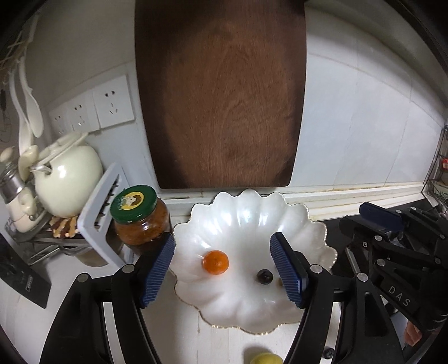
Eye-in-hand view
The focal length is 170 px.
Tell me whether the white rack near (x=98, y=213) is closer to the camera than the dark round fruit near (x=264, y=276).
yep
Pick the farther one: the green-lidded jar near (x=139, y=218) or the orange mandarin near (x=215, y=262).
the orange mandarin
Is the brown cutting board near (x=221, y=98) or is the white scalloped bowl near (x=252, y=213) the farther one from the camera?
the white scalloped bowl
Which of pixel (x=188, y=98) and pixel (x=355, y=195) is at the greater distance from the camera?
pixel (x=355, y=195)
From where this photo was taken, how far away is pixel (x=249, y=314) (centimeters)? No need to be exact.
21cm
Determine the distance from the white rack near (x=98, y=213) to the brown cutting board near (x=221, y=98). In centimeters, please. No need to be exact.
26cm
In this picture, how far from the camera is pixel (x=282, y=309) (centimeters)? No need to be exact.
21cm
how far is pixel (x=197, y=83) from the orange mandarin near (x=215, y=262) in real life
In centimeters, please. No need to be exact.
29cm
